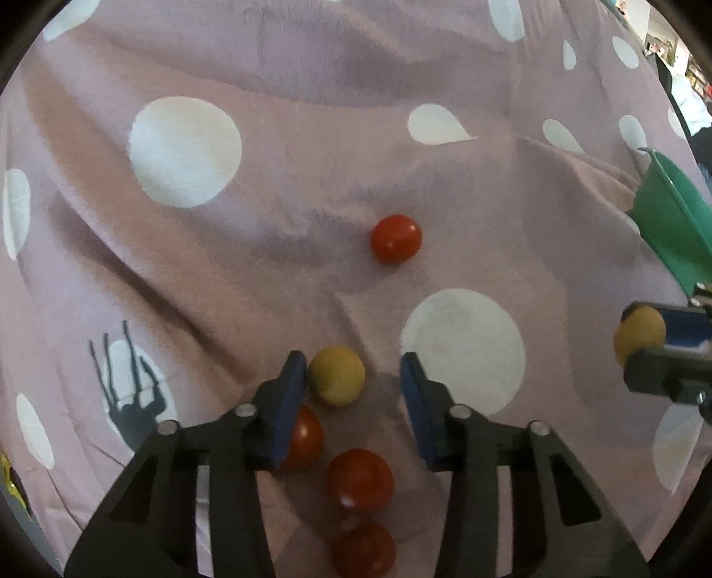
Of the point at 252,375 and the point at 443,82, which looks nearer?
the point at 252,375

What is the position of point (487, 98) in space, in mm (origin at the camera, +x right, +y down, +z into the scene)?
(133, -194, 201)

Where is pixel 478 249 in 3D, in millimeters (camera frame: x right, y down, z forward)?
(76, -26, 157)

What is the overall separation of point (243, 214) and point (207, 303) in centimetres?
4.8

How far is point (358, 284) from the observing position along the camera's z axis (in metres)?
0.151

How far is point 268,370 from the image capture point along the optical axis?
0.129 meters

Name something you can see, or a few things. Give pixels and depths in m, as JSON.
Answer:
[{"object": "yellow fruit", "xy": [337, 376], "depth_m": 0.111}, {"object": "lone red tomato", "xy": [396, 239], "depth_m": 0.145}, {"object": "pink dotted cloth", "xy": [311, 147], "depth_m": 0.146}]

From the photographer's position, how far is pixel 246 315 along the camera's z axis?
5.16 inches

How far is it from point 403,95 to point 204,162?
16.3 cm

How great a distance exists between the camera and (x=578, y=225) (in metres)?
0.144

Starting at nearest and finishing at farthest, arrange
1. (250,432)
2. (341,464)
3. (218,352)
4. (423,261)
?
(250,432)
(341,464)
(218,352)
(423,261)

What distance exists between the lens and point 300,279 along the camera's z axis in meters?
0.146

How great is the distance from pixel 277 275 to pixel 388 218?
6.9 centimetres

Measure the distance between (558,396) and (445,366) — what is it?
0.232ft

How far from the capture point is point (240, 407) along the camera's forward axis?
0.253 feet

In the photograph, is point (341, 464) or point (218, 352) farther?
point (218, 352)

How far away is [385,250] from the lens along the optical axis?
0.483ft

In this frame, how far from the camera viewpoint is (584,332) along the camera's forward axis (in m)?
0.123
